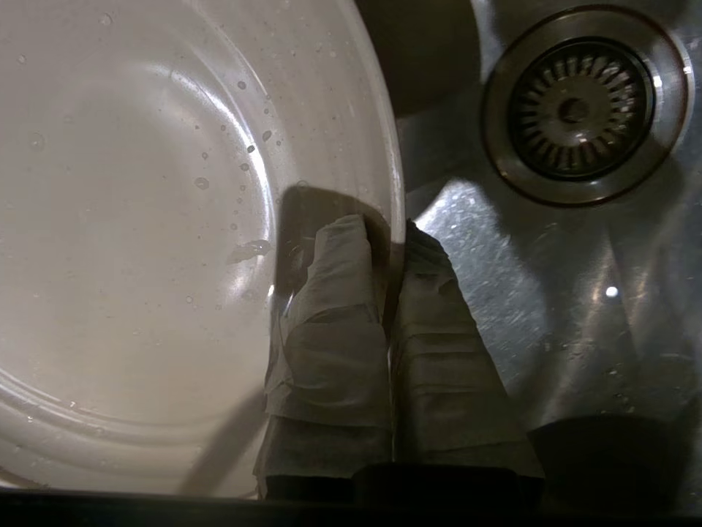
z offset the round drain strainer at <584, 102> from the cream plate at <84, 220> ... 0.102m
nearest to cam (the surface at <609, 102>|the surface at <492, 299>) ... the surface at <609, 102>
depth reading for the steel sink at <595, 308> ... 0.314m
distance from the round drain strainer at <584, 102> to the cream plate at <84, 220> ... 0.268m
